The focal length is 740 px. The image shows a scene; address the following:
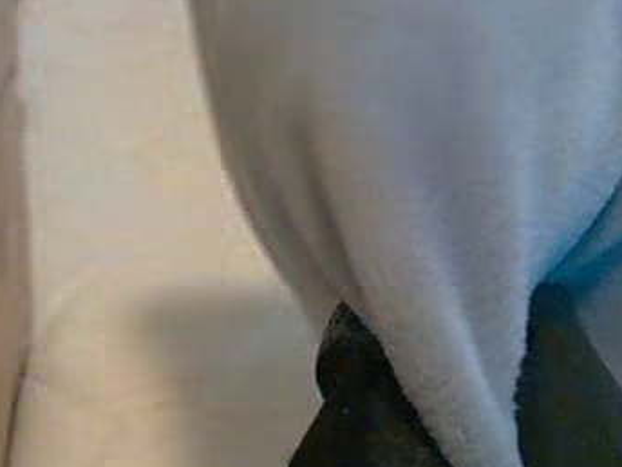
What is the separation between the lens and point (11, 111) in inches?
25.46

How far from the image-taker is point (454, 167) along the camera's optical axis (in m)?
0.074

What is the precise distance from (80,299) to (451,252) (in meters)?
0.412

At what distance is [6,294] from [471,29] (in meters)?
0.411

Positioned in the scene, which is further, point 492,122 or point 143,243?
point 143,243

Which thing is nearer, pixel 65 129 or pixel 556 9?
pixel 556 9

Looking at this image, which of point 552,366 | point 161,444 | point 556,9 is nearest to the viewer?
point 552,366

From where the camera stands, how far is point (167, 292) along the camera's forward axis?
45.5 centimetres

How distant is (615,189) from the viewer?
0.088 m

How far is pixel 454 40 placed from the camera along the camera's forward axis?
0.088 metres

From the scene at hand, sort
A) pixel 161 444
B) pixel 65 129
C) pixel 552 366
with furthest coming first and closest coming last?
pixel 65 129 > pixel 161 444 > pixel 552 366

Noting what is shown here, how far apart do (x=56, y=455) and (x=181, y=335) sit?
0.092 m

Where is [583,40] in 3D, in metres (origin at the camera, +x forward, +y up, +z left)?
(0.091, 0.024, -0.035)

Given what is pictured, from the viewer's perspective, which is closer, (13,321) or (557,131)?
(557,131)

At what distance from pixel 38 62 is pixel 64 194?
23.2cm

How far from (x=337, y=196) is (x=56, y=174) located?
1.721ft

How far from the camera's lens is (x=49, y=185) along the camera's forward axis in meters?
0.554

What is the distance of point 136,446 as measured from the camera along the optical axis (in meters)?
0.364

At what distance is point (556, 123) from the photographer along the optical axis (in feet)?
0.269

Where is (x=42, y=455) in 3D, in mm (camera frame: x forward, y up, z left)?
(363, -105, 125)

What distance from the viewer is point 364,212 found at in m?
0.073

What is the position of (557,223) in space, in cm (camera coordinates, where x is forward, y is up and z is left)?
(8.0, 0.1, -2.8)
